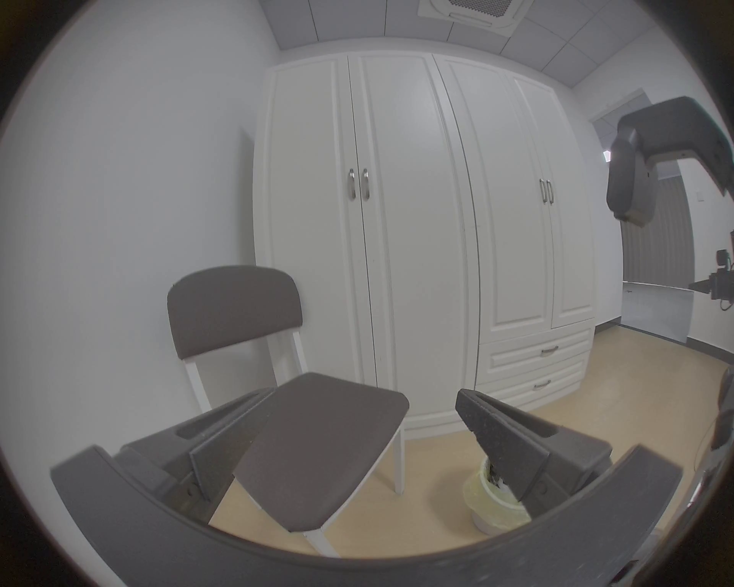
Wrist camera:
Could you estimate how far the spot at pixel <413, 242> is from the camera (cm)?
~64.0 centimetres
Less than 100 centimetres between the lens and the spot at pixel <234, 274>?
Yes
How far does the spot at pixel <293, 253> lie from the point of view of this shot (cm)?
~64.6 centimetres
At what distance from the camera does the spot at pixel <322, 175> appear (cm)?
~61.3 centimetres
